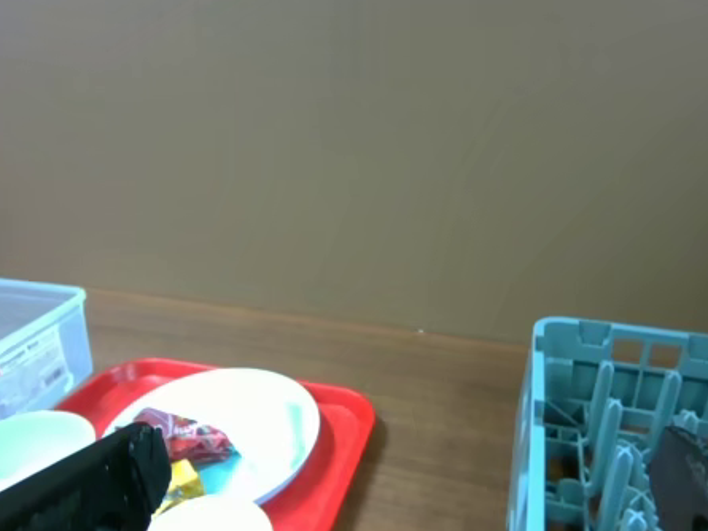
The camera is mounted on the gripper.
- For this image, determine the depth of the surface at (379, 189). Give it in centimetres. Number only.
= 60.1
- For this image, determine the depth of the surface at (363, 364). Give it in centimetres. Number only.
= 58.9
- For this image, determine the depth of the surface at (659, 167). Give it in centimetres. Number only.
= 49.6
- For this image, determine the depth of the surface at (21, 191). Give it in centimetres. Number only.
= 77.1
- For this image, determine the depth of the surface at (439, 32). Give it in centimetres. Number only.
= 51.7
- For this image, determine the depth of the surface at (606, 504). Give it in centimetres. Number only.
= 33.6
